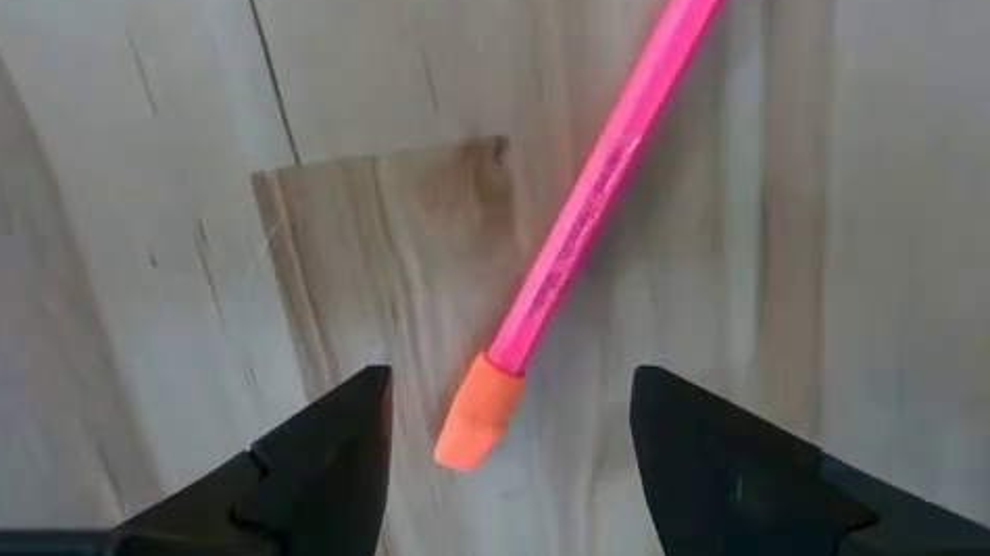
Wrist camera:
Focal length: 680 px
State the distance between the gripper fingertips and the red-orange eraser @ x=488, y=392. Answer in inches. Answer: 1.0
